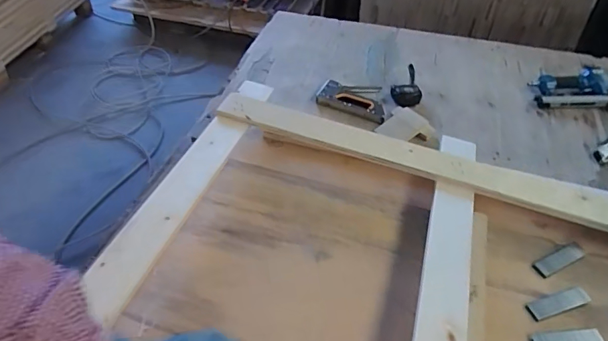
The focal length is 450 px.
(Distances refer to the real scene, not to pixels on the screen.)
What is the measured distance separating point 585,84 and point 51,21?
2.22 m

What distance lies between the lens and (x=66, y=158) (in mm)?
1824

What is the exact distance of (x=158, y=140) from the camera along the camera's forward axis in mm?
1896

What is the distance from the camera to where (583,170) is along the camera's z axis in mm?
949

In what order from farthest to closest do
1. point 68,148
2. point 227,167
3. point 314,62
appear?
point 68,148, point 314,62, point 227,167

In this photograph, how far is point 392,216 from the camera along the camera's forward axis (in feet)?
2.73

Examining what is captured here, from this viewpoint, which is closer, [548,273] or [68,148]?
[548,273]

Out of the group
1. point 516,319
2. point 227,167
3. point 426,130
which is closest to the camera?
point 516,319

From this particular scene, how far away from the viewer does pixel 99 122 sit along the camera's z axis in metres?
1.97

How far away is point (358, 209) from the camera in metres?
0.84

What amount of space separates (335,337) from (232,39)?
6.369ft

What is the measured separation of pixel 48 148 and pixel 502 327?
1843 mm

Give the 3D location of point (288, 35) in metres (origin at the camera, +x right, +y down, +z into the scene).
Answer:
(-0.044, -0.394, 1.298)

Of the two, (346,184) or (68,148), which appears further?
(68,148)

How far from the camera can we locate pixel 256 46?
4.151 ft

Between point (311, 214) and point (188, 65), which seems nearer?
point (311, 214)

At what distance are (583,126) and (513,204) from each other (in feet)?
1.35

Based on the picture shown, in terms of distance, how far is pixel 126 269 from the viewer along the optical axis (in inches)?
24.29

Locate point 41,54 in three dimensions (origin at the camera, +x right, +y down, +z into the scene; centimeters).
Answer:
(-136.5, -60.5, 232.6)

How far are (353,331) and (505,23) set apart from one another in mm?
1683

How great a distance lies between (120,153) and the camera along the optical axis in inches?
70.33

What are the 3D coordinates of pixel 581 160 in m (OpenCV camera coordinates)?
(0.604, -0.023, 0.972)

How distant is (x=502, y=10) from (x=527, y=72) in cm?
81.1
